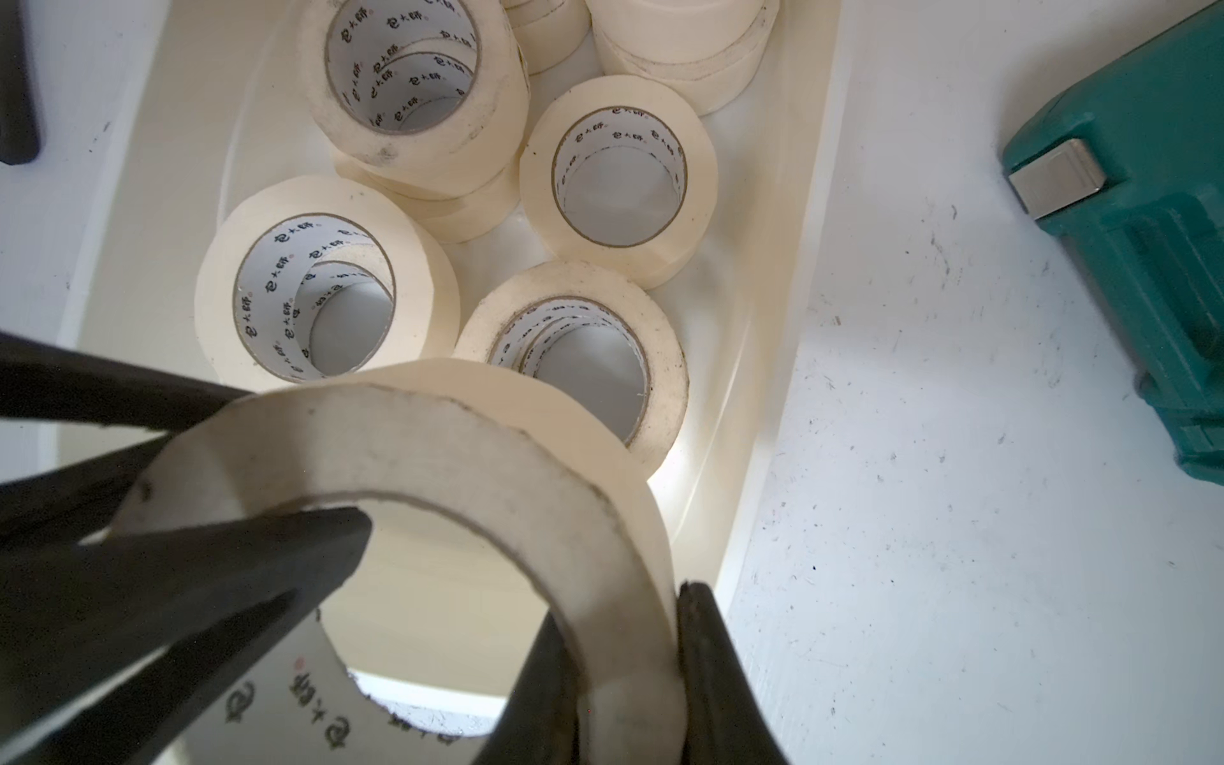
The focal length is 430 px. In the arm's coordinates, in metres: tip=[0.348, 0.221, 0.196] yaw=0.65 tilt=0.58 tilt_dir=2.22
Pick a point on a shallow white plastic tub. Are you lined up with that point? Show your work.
Shallow white plastic tub: at (227, 134)
Spot straight below the gripper: (638, 625)
Gap right in the picture ≈ -0.232 m
Gap up in the picture ≈ 0.198 m
Picture right, in the arm's axes = (cos(yaw), sin(yaw)) = (cos(0.65), sin(0.65)) = (0.796, 0.605)
Picture up, in the arm's axes = (-sin(yaw), cos(yaw)) = (-0.605, 0.796)
Move = gap right × picture right + gap up × picture up = -0.232 × (0.796, 0.605) + 0.198 × (-0.605, 0.796) = (-0.304, 0.017) m
Target = tip + move = (0.348, 0.221) + (-0.304, 0.017) = (0.044, 0.238) m
Length of the move = √((-0.304)² + 0.017²) = 0.304 m
Lined up (within 0.02 m)? 0.304 ≥ 0.02, so no
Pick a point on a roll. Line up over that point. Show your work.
Roll: at (622, 109)
Spot straight below the gripper: (638, 625)
Gap right in the picture ≈ -0.003 m
Gap up in the picture ≈ 0.219 m
Picture right, in the arm's axes = (cos(yaw), sin(yaw)) = (cos(0.65), sin(0.65)) = (0.796, 0.605)
Picture up, in the arm's axes = (-sin(yaw), cos(yaw)) = (-0.605, 0.796)
Move = gap right × picture right + gap up × picture up = -0.003 × (0.796, 0.605) + 0.219 × (-0.605, 0.796) = (-0.135, 0.173) m
Target = tip + move = (0.348, 0.221) + (-0.135, 0.173) = (0.213, 0.394) m
Length of the move = √((-0.135)² + 0.173²) = 0.219 m
Lined up before the move (within 0.02 m)? 0.219 ≥ 0.02, so no
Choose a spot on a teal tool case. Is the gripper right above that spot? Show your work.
Teal tool case: at (1115, 160)
Spot straight below the gripper: (638, 625)
Gap right in the picture ≈ 0.274 m
Gap up in the picture ≈ 0.182 m
Picture right, in the arm's axes = (cos(yaw), sin(yaw)) = (cos(0.65), sin(0.65)) = (0.796, 0.605)
Picture up, in the arm's axes = (-sin(yaw), cos(yaw)) = (-0.605, 0.796)
Move = gap right × picture right + gap up × picture up = 0.274 × (0.796, 0.605) + 0.182 × (-0.605, 0.796) = (0.108, 0.311) m
Target = tip + move = (0.348, 0.221) + (0.108, 0.311) = (0.456, 0.532) m
Length of the move = √(0.108² + 0.311²) = 0.329 m
Lined up (within 0.02 m)? 0.329 ≥ 0.02, so no
